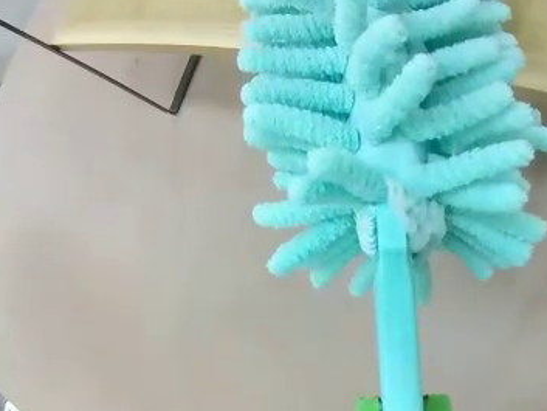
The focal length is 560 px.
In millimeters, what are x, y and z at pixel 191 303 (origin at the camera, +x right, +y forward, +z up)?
(-72, 477, -83)

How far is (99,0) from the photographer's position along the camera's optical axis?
1.237 ft

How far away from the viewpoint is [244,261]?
0.459m

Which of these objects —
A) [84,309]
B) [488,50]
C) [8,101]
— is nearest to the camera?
[488,50]

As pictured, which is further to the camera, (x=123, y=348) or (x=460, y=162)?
(x=123, y=348)

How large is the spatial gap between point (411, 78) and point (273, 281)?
1.070 ft

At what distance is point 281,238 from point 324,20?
1.005ft

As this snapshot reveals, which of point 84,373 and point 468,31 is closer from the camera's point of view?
point 468,31

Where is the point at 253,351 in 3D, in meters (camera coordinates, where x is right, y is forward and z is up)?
(-0.017, 0.435, -0.114)

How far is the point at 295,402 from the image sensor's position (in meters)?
0.405

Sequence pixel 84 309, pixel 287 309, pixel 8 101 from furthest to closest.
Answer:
1. pixel 8 101
2. pixel 84 309
3. pixel 287 309

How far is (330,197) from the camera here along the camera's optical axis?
0.462ft

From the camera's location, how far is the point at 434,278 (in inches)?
14.67

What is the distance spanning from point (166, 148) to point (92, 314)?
18.1cm

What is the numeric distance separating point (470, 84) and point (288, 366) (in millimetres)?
322

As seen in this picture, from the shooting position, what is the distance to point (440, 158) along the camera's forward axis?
0.136m

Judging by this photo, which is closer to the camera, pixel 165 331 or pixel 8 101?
pixel 165 331

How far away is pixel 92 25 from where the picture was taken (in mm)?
372

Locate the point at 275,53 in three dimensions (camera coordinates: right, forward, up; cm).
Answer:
(0.0, 14.9, 4.1)

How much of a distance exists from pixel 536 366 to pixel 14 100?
71.4 centimetres

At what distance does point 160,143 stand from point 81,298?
0.583 feet

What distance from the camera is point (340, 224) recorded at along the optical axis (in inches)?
5.89

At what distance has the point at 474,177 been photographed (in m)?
0.132
